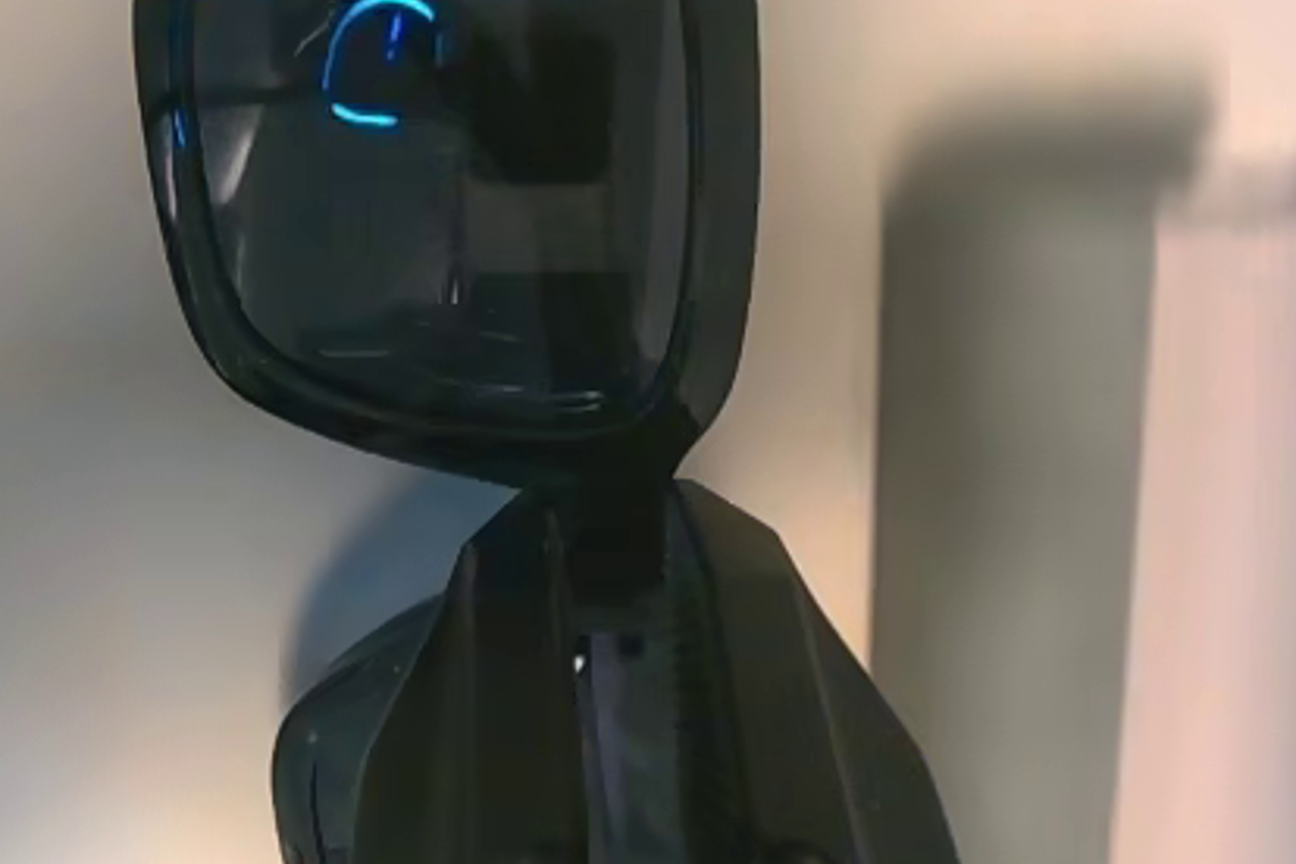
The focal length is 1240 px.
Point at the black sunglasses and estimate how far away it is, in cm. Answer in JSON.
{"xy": [452, 139], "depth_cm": 11.5}
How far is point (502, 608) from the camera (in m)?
0.10
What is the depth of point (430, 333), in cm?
12.1
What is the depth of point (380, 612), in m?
0.16
